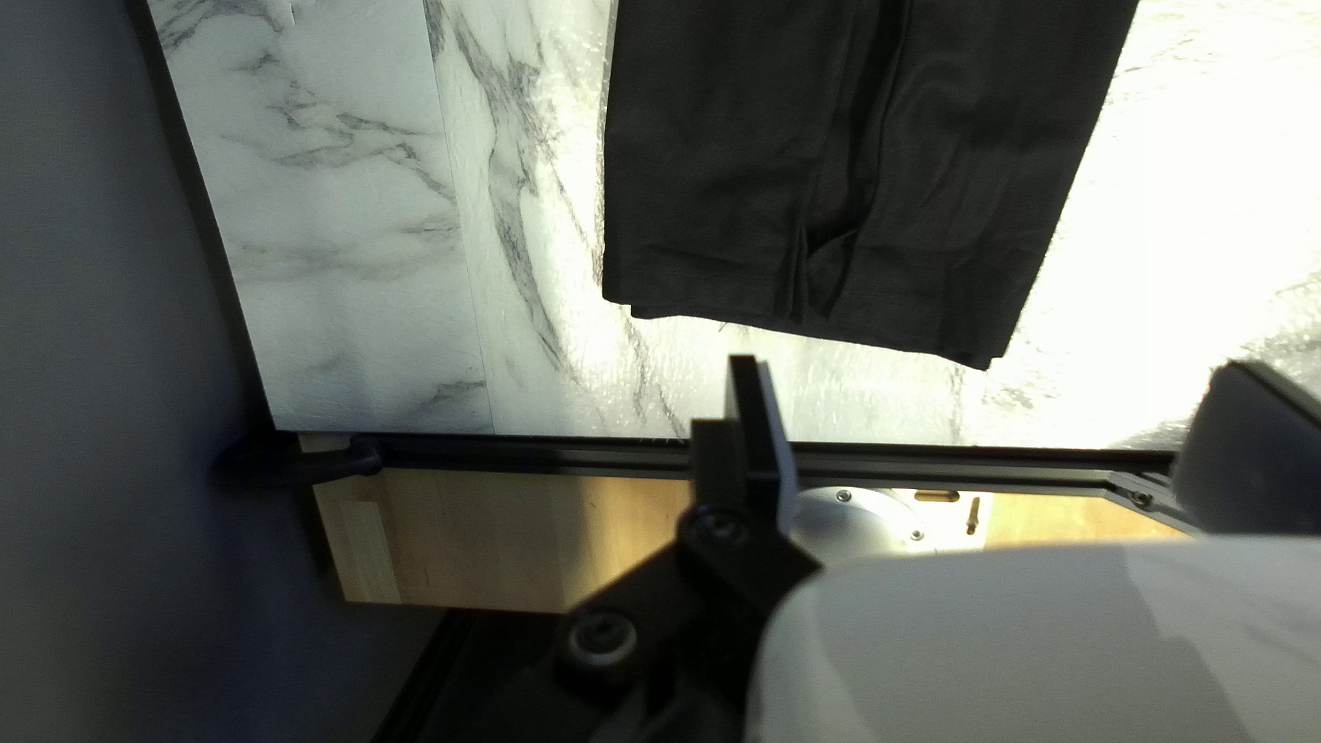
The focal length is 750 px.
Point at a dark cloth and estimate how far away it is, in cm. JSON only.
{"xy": [846, 135], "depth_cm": 38.6}
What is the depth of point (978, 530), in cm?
49.2
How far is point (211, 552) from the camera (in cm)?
50.9
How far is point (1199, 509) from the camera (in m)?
0.141
